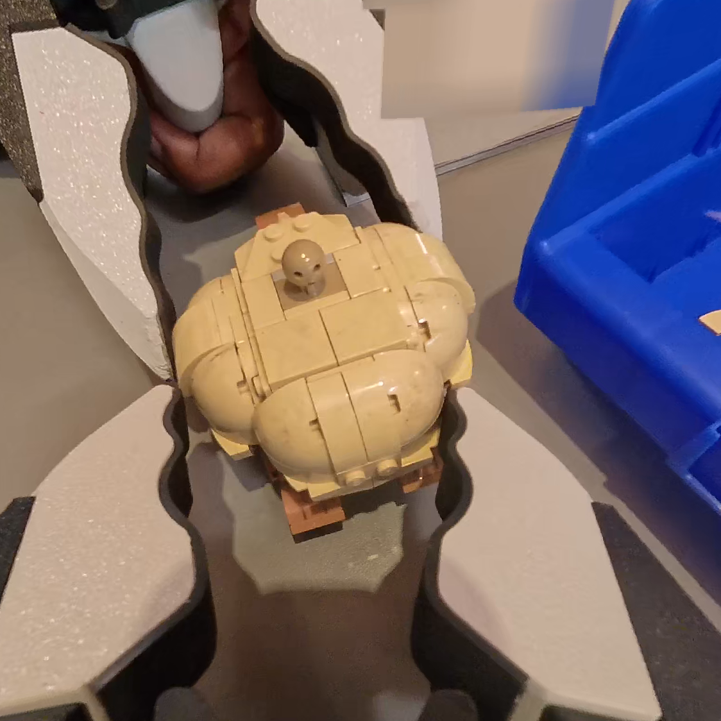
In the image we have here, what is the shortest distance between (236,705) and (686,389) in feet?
0.47

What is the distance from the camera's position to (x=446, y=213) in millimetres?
227

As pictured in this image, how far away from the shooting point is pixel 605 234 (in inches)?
6.09

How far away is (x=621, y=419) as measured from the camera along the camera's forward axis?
0.17 meters

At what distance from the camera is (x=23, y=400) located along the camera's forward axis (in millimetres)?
191

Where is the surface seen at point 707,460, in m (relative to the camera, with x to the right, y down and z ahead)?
(0.081, 0.025, 0.127)

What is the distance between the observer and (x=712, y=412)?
0.394 feet

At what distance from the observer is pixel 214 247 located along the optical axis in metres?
0.23

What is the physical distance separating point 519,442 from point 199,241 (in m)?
0.17

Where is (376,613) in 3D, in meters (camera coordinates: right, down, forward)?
(0.005, 0.075, 0.145)

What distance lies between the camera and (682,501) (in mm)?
158

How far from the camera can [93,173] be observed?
5.31 inches

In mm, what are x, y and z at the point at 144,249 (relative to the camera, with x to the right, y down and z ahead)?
(-57, -28, 135)

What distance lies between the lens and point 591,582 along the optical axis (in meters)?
0.07
